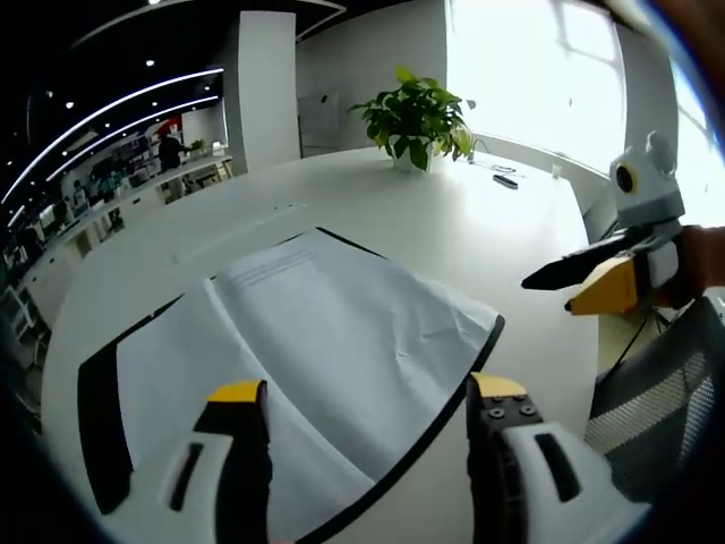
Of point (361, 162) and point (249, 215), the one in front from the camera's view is point (249, 215).
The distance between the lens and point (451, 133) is 64.2 cm.
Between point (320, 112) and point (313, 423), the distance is 351.1 cm.
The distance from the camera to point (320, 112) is 272.5 cm.
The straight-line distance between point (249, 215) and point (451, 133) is 64.5 cm.
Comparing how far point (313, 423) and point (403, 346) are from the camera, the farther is point (403, 346).
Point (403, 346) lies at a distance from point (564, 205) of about 83.7 cm.
